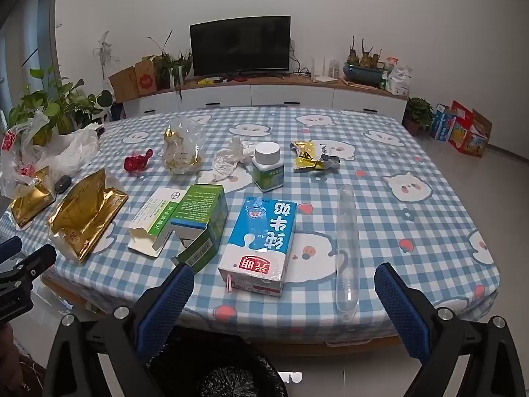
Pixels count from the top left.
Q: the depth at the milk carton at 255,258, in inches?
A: 8.6 in.
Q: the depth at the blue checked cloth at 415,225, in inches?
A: 12.2 in.
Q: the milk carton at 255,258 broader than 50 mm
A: Yep.
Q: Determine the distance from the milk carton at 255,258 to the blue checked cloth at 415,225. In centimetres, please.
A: 25.0 cm.
